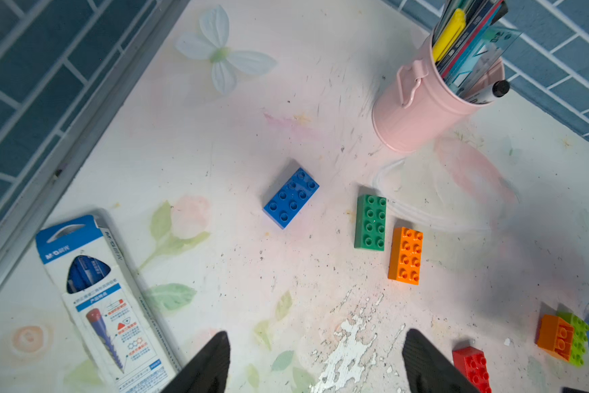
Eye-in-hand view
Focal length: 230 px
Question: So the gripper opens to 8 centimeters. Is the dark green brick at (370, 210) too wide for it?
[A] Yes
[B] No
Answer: B

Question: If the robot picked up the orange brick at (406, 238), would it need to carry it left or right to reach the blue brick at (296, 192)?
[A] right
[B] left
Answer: B

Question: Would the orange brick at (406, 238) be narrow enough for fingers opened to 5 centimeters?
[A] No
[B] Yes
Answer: B

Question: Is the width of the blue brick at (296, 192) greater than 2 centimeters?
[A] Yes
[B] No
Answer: A

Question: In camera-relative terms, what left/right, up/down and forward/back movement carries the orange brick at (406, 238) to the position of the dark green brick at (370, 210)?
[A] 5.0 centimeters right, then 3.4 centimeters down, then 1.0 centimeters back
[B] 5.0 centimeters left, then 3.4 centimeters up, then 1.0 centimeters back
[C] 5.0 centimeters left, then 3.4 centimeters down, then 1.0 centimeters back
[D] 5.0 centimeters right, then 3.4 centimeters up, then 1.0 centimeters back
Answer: B

